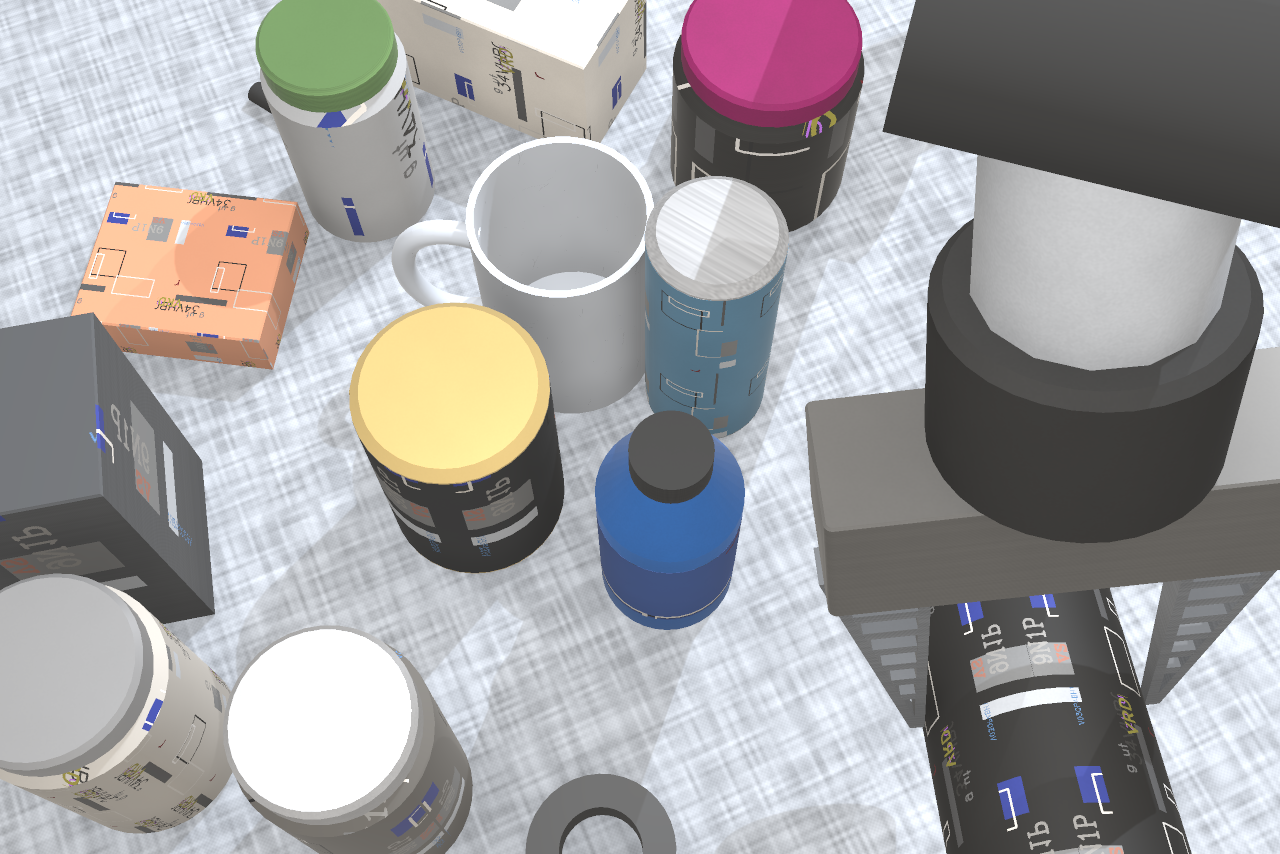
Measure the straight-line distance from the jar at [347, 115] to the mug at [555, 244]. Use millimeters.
Approx. 109 mm

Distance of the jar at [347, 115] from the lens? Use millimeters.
Approx. 588 mm

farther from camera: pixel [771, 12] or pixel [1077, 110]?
Pixel [771, 12]

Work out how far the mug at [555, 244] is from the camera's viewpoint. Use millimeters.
Approx. 643 mm

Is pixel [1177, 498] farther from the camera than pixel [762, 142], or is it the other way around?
Pixel [762, 142]

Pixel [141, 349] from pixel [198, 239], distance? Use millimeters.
Approx. 56 mm

